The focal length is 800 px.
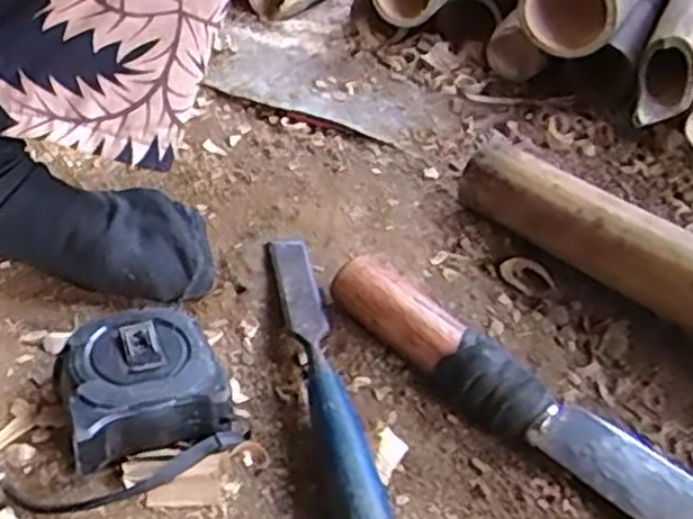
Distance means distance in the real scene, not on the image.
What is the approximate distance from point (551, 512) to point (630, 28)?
0.520 m

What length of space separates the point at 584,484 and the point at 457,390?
7.5 cm

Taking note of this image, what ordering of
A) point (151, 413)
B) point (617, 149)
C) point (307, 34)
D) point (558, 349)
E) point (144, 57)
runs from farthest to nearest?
point (307, 34) → point (617, 149) → point (558, 349) → point (144, 57) → point (151, 413)

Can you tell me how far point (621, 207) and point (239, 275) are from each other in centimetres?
24.2

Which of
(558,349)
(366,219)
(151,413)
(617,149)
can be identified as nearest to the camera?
(151,413)

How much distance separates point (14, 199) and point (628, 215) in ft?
1.239

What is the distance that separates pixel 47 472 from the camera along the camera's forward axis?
0.398m

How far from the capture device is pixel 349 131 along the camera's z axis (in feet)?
2.123

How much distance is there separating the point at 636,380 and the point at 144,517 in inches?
11.31

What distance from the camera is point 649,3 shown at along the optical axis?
799 millimetres

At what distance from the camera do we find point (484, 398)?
0.439 metres

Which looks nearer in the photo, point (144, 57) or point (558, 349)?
point (144, 57)

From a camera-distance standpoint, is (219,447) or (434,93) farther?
(434,93)

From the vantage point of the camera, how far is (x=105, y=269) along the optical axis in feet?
1.591

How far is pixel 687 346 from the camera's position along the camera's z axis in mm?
511

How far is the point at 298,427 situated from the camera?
439 millimetres

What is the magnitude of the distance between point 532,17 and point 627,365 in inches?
12.90

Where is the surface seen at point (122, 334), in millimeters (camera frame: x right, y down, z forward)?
(-121, 40, 423)

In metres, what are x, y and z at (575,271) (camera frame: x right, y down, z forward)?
(0.147, 0.006, 0.545)

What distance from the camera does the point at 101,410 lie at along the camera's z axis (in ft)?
1.264

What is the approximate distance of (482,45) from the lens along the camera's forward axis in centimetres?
76.8

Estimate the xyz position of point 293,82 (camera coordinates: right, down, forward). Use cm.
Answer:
(-4.8, -16.0, 71.1)

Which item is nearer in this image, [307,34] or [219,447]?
[219,447]
